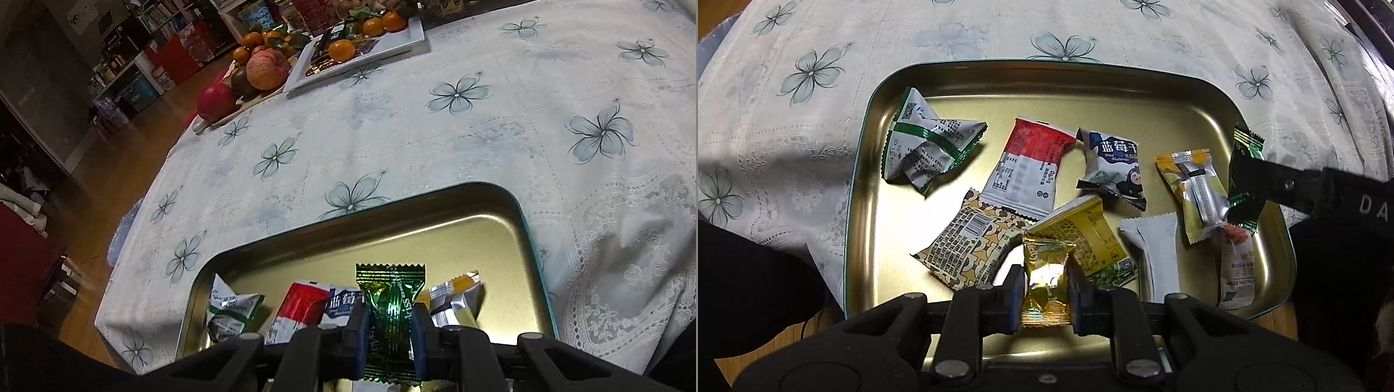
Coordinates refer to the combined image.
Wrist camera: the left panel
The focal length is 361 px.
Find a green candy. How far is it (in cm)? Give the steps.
Location: (389, 321)
Edge pixels: (388, 384), (391, 264)
Size in the image = sqrt((391 - 388)^2 + (384 - 264)^2) = 120 px
Actual size ≈ 5.2 cm
Depth = focal length * actual size / size in the image = 361 * 5.2 / 120 = 15.6 cm
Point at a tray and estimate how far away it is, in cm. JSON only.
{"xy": [483, 208], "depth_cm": 27.8}
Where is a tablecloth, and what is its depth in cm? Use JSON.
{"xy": [479, 124], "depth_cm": 35.4}
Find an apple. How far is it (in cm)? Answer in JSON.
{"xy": [266, 68], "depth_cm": 57.3}
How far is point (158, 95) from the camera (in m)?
2.71
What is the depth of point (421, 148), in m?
0.36
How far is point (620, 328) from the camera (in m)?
0.22
